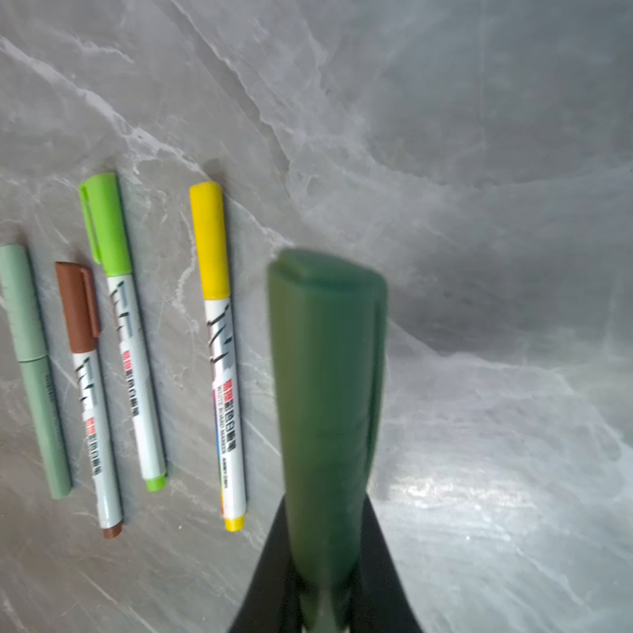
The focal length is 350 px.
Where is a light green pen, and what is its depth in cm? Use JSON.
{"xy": [101, 194], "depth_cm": 15.6}
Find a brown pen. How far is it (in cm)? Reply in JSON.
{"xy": [76, 284], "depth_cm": 17.4}
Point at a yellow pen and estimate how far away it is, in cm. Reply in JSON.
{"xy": [206, 194], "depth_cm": 13.6}
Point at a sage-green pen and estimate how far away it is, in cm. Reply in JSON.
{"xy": [12, 256], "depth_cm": 18.5}
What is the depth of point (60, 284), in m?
0.17
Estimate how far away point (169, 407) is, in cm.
17.7
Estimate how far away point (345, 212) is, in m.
0.13
